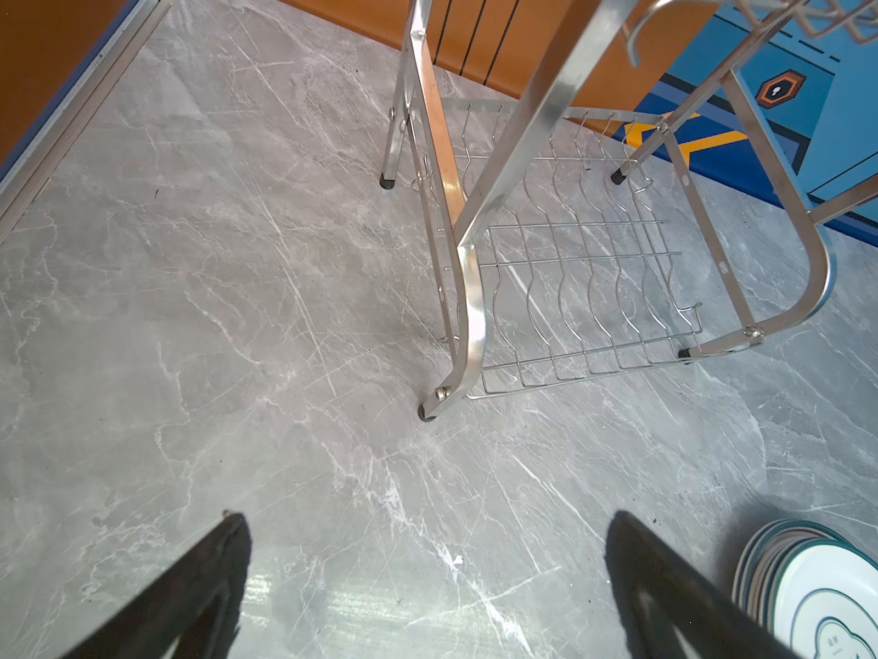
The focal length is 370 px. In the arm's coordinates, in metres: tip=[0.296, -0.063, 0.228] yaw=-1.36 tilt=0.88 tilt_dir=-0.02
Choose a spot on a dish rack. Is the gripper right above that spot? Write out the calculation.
Dish rack: pixel (555, 255)
Where the gripper would land: (353, 502)
Error right in the picture ≈ 0.209 m
Error up in the picture ≈ 0.236 m
Picture right, in the arm's axes = (cos(yaw), sin(yaw)) = (cos(-1.36), sin(-1.36)) = (0.209, -0.978)
Picture up, in the arm's axes = (-sin(yaw), cos(yaw)) = (0.978, 0.209)
Move = error right × picture right + error up × picture up = 0.209 × (0.209, -0.978) + 0.236 × (0.978, 0.209) = (0.274, -0.155) m
Goal = tip + move = (0.296, -0.063) + (0.274, -0.155) = (0.570, -0.218) m
Distance to move = √(0.274² + (-0.155)²) = 0.315 m
Lined up (within 0.02 m)? 0.315 ≥ 0.02, so no
